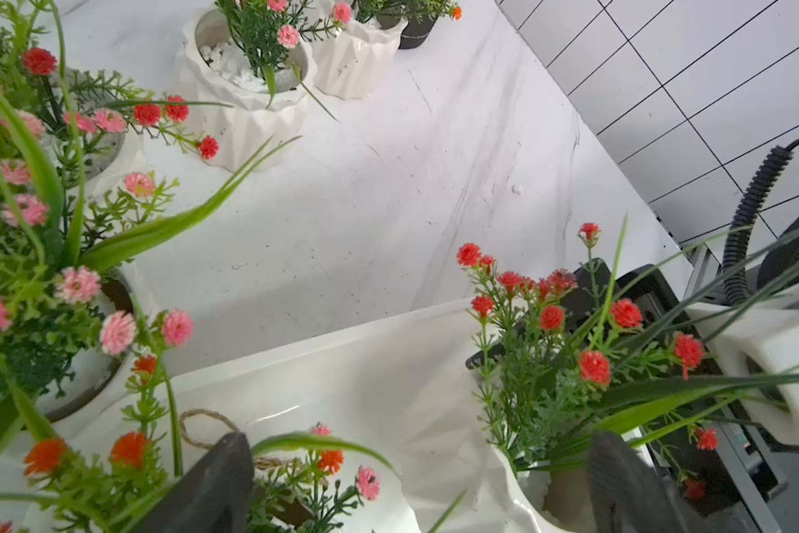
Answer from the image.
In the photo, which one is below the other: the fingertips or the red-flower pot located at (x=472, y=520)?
The red-flower pot located at (x=472, y=520).

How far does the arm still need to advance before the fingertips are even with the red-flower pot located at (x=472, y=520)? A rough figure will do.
Around 0.04m.

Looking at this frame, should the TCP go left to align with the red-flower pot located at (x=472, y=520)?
No.

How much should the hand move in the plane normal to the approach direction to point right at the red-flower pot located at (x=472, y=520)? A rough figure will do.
Right 0.03m / down 0.11m.

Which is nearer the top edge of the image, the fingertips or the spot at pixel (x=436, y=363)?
The spot at pixel (x=436, y=363).

